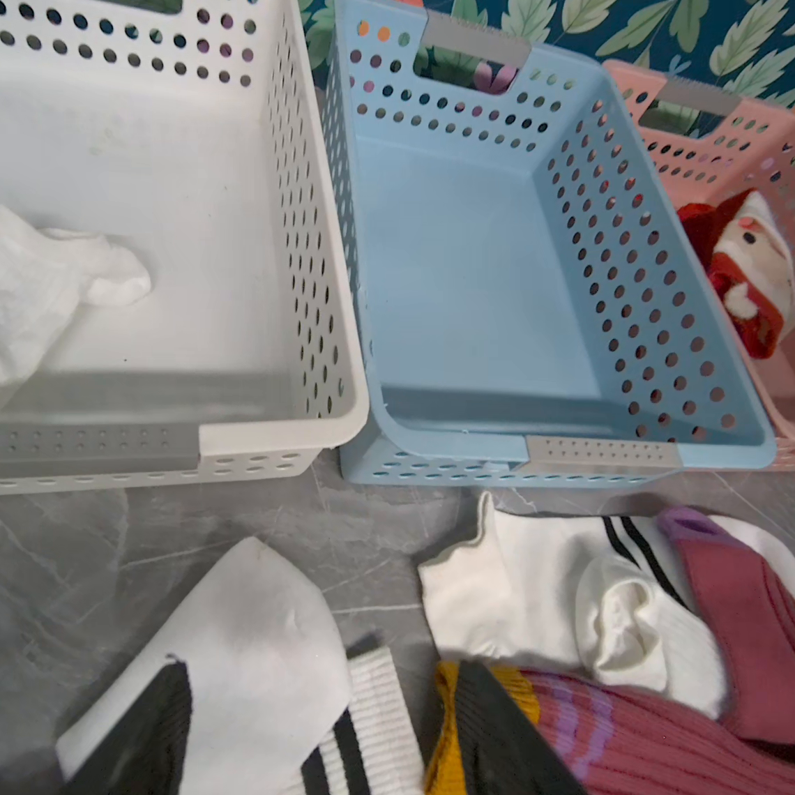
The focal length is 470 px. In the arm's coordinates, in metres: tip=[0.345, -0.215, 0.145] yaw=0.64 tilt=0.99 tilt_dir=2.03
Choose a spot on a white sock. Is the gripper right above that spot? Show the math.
White sock: at (254, 637)
Going straight down, the gripper lands at: (256, 688)
Gap right in the picture ≈ -0.003 m
Gap up in the picture ≈ 0.017 m
Picture right, in the arm's axes = (cos(yaw), sin(yaw)) = (cos(0.64), sin(0.64)) = (0.802, 0.597)
Picture up, in the arm's axes = (-sin(yaw), cos(yaw)) = (-0.597, 0.802)
Move = gap right × picture right + gap up × picture up = -0.003 × (0.802, 0.597) + 0.017 × (-0.597, 0.802) = (-0.013, 0.012) m
New position = tip + move = (0.345, -0.215) + (-0.013, 0.012) = (0.332, -0.203) m
Length of the move = √((-0.013)² + 0.012²) = 0.018 m
Lined up (within 0.02 m)? 0.018 < 0.02, so yes
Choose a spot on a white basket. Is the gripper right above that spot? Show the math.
White basket: at (133, 123)
Going straight down, the gripper lands at: (256, 688)
Gap right in the picture ≈ -0.105 m
Gap up in the picture ≈ 0.309 m
Picture right, in the arm's axes = (cos(yaw), sin(yaw)) = (cos(0.64), sin(0.64)) = (0.802, 0.597)
Picture up, in the arm's axes = (-sin(yaw), cos(yaw)) = (-0.597, 0.802)
Move = gap right × picture right + gap up × picture up = -0.105 × (0.802, 0.597) + 0.309 × (-0.597, 0.802) = (-0.269, 0.185) m
New position = tip + move = (0.345, -0.215) + (-0.269, 0.185) = (0.076, -0.030) m
Length of the move = √((-0.269)² + 0.185²) = 0.326 m
Lined up (within 0.02 m)? 0.326 ≥ 0.02, so no
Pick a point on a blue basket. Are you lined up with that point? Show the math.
Blue basket: at (551, 356)
Going straight down, the gripper lands at: (256, 688)
Gap right in the picture ≈ 0.193 m
Gap up in the picture ≈ 0.193 m
Picture right, in the arm's axes = (cos(yaw), sin(yaw)) = (cos(0.64), sin(0.64)) = (0.802, 0.597)
Picture up, in the arm's axes = (-sin(yaw), cos(yaw)) = (-0.597, 0.802)
Move = gap right × picture right + gap up × picture up = 0.193 × (0.802, 0.597) + 0.193 × (-0.597, 0.802) = (0.040, 0.270) m
New position = tip + move = (0.345, -0.215) + (0.040, 0.270) = (0.385, 0.055) m
Length of the move = √(0.040² + 0.270²) = 0.273 m
Lined up (within 0.02 m)? 0.273 ≥ 0.02, so no
